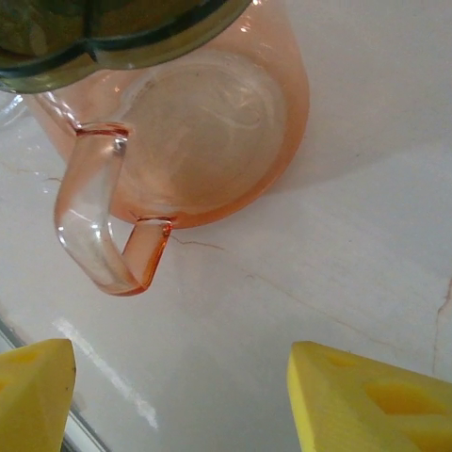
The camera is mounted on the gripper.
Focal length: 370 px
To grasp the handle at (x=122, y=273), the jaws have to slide left.
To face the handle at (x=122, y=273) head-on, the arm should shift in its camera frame up.
